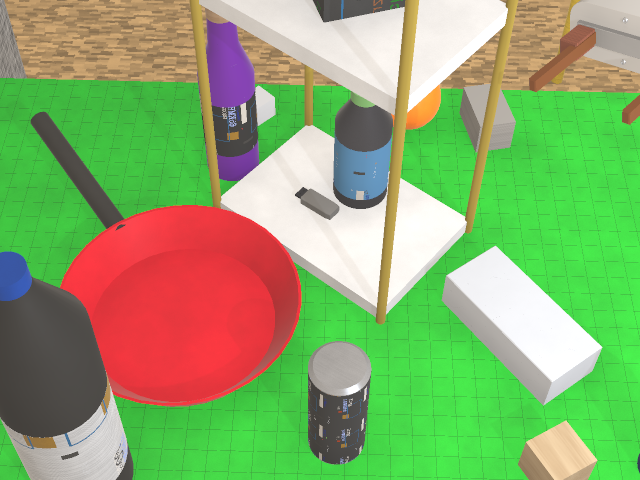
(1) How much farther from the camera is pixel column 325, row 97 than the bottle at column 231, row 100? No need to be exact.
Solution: 18 centimetres.
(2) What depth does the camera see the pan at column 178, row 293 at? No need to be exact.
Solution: 103 centimetres.
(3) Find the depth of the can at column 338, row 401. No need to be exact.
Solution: 82 centimetres.
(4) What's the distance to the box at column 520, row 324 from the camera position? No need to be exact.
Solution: 96 centimetres.
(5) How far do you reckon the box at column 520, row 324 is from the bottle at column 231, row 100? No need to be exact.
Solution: 37 centimetres.
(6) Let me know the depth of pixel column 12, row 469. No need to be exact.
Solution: 91 centimetres.
